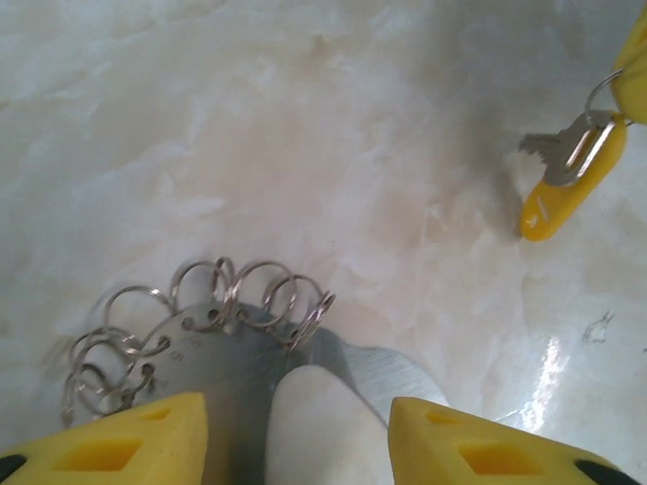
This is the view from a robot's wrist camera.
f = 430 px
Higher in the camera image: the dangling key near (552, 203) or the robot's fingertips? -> the dangling key near (552, 203)
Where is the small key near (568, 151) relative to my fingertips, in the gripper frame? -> 0.084 meters right, 0.046 meters up and 0.064 meters forward
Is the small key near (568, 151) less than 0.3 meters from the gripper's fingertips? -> yes
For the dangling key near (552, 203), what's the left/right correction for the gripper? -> 0.086 meters right
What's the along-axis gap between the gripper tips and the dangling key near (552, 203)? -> 0.068 meters
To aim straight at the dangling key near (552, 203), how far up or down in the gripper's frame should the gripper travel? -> 0.027 meters up
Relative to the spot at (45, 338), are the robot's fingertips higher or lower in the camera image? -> lower
